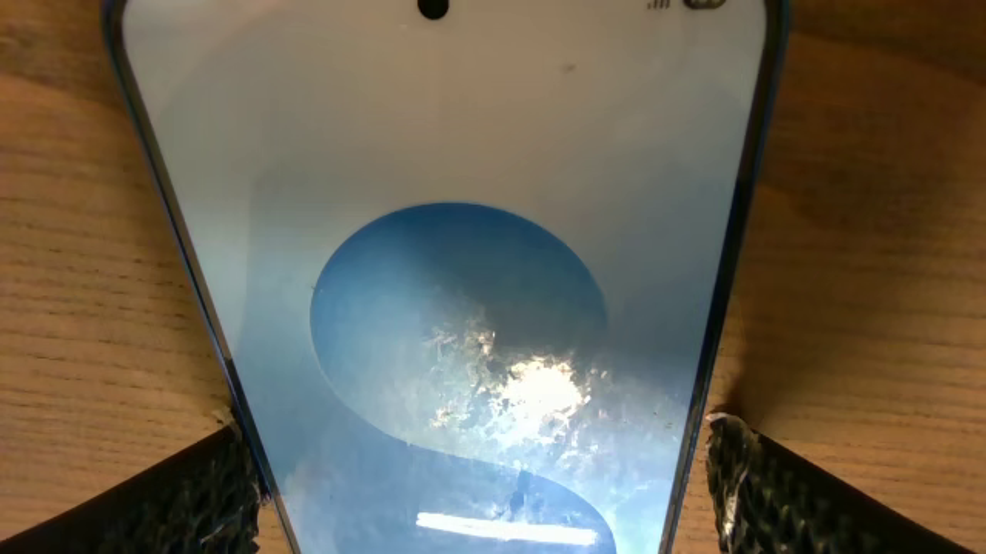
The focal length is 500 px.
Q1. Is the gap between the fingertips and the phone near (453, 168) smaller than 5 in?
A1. Yes

